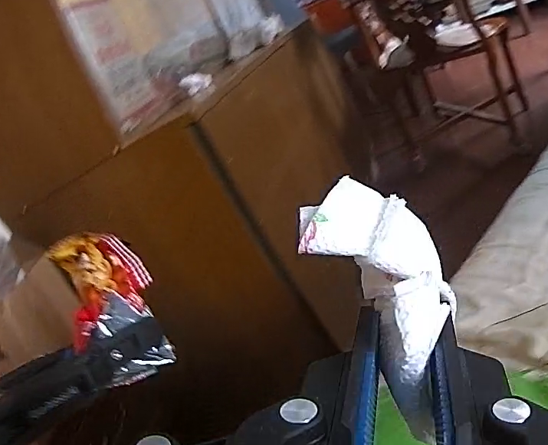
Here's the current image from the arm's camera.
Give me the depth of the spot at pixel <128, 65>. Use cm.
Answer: 83.4cm
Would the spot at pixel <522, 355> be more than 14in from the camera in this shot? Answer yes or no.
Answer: no
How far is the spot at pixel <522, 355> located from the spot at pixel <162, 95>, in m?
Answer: 0.833m
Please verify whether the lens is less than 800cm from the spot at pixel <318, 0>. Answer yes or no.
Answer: yes
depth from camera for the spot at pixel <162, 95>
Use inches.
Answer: 36.2in
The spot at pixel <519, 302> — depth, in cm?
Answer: 31.0cm
